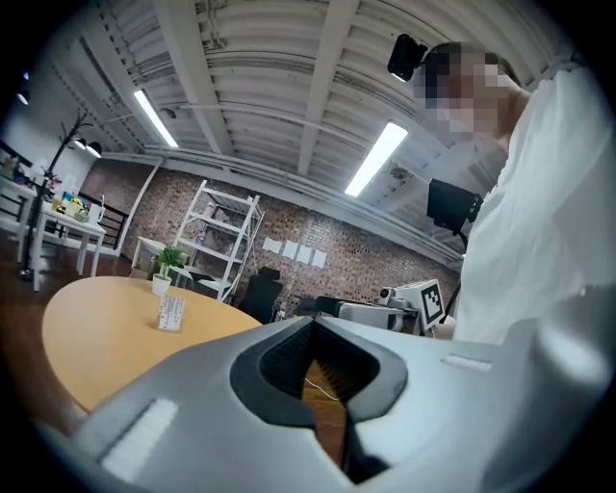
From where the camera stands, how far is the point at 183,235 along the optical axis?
2.36 meters

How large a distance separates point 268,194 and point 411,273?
3731 mm

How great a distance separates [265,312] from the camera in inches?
80.10

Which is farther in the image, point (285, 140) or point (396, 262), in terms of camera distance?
point (396, 262)

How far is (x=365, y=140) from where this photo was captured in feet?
5.76

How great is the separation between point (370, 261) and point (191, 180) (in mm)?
4434

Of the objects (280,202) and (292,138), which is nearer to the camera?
(292,138)

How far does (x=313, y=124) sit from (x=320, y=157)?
1023 mm

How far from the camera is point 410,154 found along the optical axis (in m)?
1.69

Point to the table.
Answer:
(87, 337)

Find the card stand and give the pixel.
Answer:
(170, 313)

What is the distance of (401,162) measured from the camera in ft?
6.17

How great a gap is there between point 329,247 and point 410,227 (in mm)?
1818

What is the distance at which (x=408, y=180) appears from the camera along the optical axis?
2158 mm

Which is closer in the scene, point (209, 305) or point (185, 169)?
point (209, 305)

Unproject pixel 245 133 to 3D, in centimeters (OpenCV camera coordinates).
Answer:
(-117.9, -203.0, 213.2)

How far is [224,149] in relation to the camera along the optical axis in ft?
7.50

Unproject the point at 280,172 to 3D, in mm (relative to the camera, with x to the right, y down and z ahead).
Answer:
(-530, -1266, 2371)

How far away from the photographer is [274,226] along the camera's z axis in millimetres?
2813
